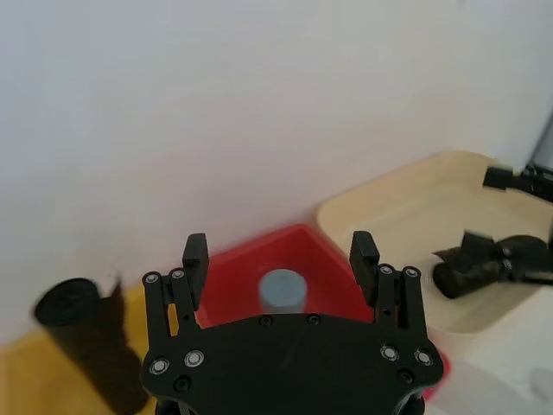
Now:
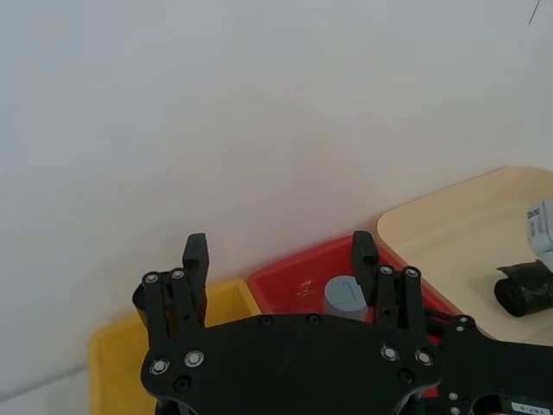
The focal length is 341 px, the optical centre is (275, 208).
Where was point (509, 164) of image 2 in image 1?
[445, 148]
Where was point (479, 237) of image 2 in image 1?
[419, 221]
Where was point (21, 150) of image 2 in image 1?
out of view
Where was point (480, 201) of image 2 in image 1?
[419, 185]
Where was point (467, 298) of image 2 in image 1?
hidden
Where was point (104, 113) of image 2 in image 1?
out of view
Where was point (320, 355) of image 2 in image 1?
on the gripper
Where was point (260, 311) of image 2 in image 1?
hidden
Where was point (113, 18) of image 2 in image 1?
out of view
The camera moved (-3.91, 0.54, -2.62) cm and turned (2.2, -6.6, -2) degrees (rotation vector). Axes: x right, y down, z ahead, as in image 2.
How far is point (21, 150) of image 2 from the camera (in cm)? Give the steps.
Match in image 1: out of view, so can't triangulate
Estimated depth ≈ 27.2 cm
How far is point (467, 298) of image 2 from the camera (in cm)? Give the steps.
Match in image 1: hidden, so can't triangulate
Estimated depth ≈ 48.3 cm
